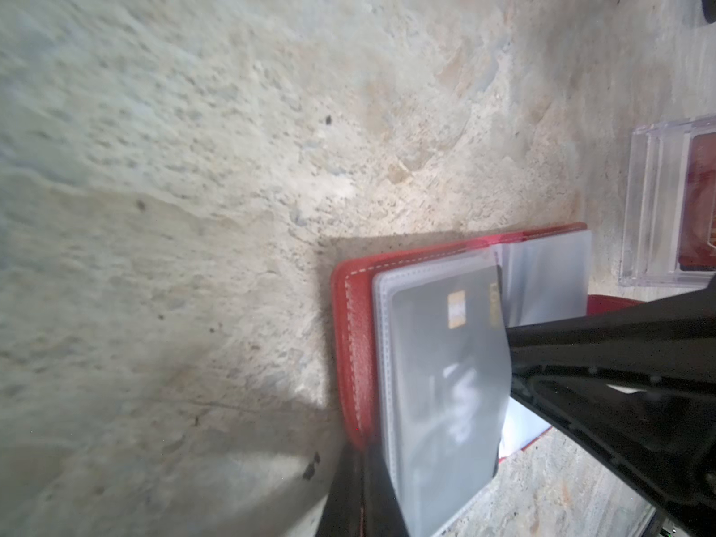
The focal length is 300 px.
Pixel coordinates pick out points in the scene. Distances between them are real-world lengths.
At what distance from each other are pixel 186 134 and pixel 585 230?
0.194m

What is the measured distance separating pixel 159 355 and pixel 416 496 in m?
0.098

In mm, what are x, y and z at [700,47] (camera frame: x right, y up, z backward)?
(320, 192, -287)

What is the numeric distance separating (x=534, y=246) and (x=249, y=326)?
0.427 ft

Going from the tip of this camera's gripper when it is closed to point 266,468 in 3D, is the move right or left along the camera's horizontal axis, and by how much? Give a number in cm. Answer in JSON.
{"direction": "left", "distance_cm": 2.3}

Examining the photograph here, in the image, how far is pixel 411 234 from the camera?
0.324ft

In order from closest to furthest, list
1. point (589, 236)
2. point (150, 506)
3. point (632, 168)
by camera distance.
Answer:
1. point (150, 506)
2. point (589, 236)
3. point (632, 168)

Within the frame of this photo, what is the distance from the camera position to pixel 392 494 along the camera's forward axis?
0.068 metres

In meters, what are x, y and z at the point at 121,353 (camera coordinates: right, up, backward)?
(-0.046, -0.015, -0.058)

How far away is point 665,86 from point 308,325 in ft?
1.100

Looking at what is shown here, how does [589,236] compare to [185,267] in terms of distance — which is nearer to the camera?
[185,267]

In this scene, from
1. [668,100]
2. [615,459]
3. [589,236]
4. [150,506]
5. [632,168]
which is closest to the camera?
[150,506]

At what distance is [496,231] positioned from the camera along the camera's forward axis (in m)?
0.127

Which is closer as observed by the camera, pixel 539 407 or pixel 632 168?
pixel 539 407

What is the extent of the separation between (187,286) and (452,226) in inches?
3.39

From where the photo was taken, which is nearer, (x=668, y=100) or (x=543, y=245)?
(x=543, y=245)

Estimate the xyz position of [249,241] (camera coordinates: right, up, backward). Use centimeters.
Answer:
(-2.5, 0.6, -7.0)

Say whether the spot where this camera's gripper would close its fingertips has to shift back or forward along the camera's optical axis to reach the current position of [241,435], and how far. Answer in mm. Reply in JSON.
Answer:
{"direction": "back", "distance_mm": 20}

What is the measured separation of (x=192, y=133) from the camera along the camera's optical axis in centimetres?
6.2

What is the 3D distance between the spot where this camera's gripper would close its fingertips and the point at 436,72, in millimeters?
118

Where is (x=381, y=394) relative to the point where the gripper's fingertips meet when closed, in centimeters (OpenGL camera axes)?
(0.7, 1.8, -0.2)

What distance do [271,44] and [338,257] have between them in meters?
0.049

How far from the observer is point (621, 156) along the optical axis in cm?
20.1

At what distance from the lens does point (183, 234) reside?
6.3 cm

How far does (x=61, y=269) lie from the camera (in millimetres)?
53

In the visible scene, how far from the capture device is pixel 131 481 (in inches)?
2.34

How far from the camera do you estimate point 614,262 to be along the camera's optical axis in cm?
21.3
